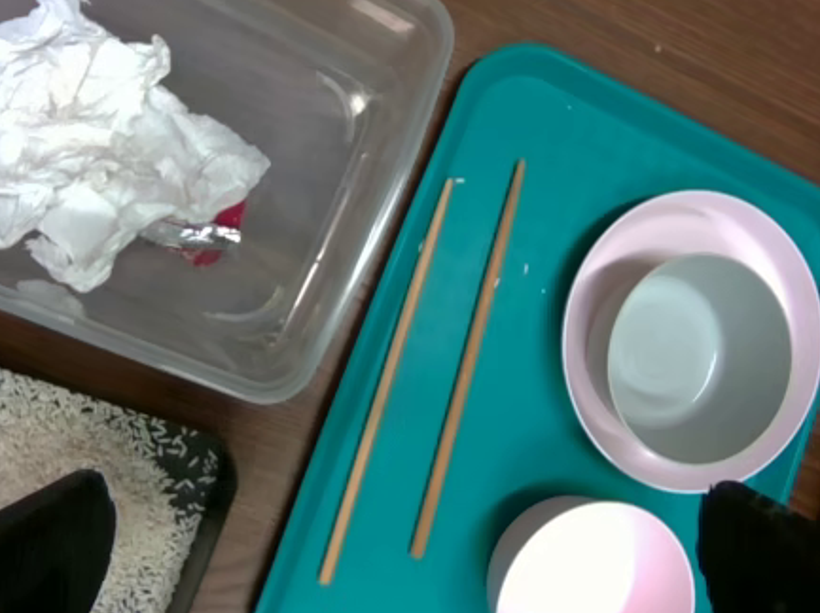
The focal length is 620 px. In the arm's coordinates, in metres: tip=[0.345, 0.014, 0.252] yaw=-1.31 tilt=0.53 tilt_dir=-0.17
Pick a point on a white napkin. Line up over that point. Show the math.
White napkin: pixel (89, 159)
Where the gripper would land: (303, 361)
Gap right in the picture ≈ -0.095 m
Gap up in the picture ≈ 0.093 m
Picture right, in the arm's axes = (cos(yaw), sin(yaw)) = (cos(-1.31), sin(-1.31)) = (0.258, -0.966)
Picture up, in the arm's axes = (-sin(yaw), cos(yaw)) = (0.966, 0.258)
Move = gap right × picture right + gap up × picture up = -0.095 × (0.258, -0.966) + 0.093 × (0.966, 0.258) = (0.065, 0.116) m
Goal = tip + move = (0.345, 0.014) + (0.065, 0.116) = (0.410, 0.130) m
Length of the move = √(0.065² + 0.116²) = 0.133 m
Lined up before the move (within 0.02 m)? 0.133 ≥ 0.02, so no
